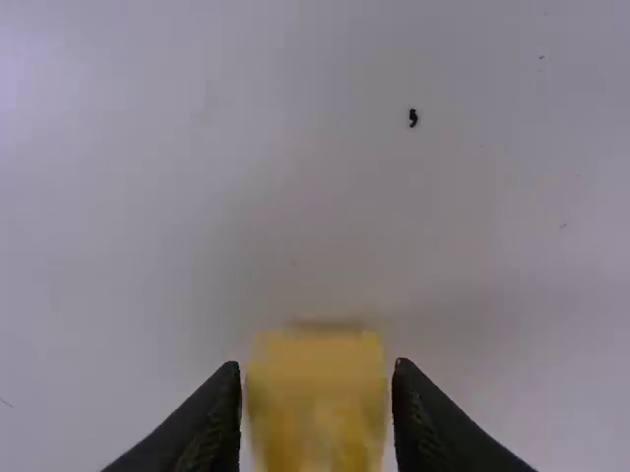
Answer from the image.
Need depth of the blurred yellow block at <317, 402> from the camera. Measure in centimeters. I'd estimate 8.0 centimeters.
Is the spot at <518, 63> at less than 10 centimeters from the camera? Yes
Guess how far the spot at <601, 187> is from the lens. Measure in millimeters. About 85 millimeters.
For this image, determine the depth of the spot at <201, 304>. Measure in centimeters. Depth: 10.4 centimeters.
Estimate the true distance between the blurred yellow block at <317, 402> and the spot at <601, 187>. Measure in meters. That's roughly 0.078 meters.
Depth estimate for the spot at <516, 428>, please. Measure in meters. Looks like 0.113 meters.
